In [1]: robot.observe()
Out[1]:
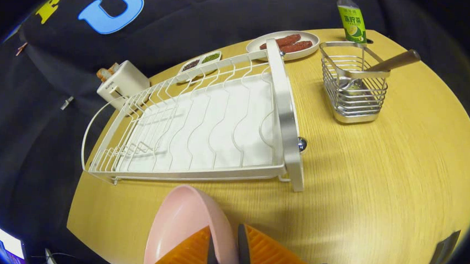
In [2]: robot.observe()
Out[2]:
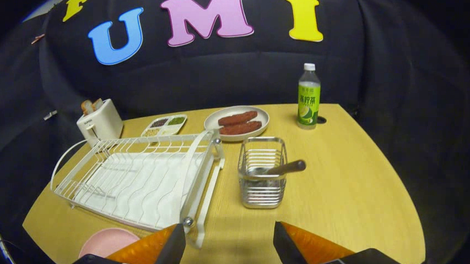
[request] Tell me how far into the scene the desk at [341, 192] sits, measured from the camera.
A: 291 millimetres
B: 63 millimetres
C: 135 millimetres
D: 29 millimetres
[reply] A
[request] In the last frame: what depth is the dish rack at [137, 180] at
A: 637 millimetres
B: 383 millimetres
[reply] B
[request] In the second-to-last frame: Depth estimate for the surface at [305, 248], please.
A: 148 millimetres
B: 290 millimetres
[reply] A
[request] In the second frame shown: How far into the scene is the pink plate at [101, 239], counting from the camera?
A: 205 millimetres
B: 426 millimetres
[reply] A
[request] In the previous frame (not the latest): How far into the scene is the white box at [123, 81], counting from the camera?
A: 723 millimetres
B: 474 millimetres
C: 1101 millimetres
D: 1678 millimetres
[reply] B
